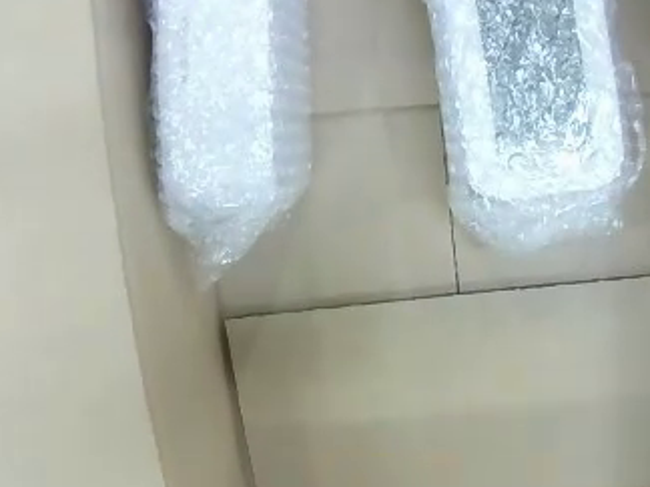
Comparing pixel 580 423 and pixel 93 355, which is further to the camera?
pixel 580 423

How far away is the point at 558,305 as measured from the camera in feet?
1.185

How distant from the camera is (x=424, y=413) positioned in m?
0.375

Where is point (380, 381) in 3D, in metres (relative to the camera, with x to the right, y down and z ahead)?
(0.029, 0.072, 0.376)

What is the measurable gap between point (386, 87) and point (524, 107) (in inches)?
3.51

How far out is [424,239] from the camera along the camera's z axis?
368mm

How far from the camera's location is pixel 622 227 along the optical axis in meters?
0.351

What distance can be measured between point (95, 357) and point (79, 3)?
139 mm

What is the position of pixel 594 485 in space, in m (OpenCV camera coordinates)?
(0.151, 0.132, 0.369)

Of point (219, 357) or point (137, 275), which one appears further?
point (219, 357)

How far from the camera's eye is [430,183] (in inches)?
14.35

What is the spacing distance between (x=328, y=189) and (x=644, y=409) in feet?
0.681

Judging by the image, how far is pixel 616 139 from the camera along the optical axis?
0.292 m

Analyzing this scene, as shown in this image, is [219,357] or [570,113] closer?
[570,113]

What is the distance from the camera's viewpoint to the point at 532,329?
36.4 cm

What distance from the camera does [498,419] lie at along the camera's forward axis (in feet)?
1.214

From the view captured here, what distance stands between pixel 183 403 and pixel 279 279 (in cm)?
9.2

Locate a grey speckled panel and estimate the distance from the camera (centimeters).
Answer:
(528, 39), 28.8 centimeters
